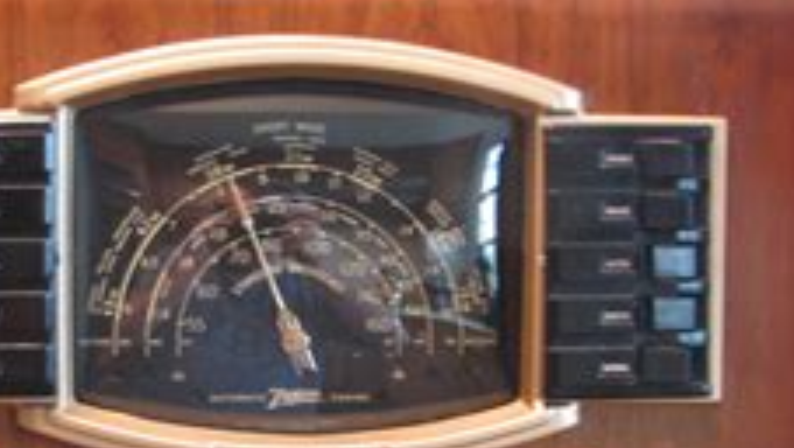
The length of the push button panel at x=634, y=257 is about 10.9 centimetres.
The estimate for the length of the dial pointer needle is 8.2 centimetres.
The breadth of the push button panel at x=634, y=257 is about 6.8 centimetres.
